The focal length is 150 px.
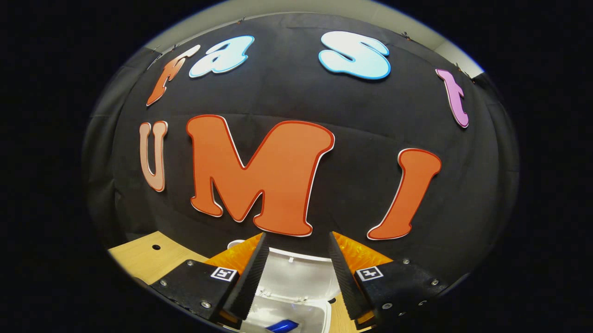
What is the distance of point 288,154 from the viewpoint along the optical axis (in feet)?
0.928

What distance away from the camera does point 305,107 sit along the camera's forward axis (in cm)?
26.7

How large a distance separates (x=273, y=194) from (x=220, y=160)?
0.145 meters

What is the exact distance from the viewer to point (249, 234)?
350mm

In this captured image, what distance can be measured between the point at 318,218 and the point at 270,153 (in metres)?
0.191

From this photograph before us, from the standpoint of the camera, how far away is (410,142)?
0.855 feet

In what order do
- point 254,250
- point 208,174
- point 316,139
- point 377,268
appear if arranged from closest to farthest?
point 377,268 < point 254,250 < point 316,139 < point 208,174

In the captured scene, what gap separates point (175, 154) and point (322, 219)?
440mm

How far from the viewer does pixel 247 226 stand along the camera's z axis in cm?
34.2

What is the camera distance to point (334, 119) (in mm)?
267

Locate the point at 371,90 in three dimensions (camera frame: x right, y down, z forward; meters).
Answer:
(0.158, -0.197, 0.247)

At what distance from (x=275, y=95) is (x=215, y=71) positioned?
21.6 cm

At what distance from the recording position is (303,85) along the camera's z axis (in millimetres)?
258

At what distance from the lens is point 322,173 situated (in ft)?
0.958

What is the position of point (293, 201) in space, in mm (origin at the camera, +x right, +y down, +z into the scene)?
(-8, 74, 306)

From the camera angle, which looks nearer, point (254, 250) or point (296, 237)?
point (254, 250)

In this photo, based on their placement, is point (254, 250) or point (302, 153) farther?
point (302, 153)

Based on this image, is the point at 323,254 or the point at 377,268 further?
the point at 323,254

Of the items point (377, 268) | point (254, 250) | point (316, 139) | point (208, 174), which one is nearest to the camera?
point (377, 268)

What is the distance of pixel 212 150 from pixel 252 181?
4.90 inches

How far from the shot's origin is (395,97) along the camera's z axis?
0.800 feet

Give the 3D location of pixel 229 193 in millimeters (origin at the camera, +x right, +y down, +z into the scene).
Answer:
(-160, 60, 317)

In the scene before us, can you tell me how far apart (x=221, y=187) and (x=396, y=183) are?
16.01 inches
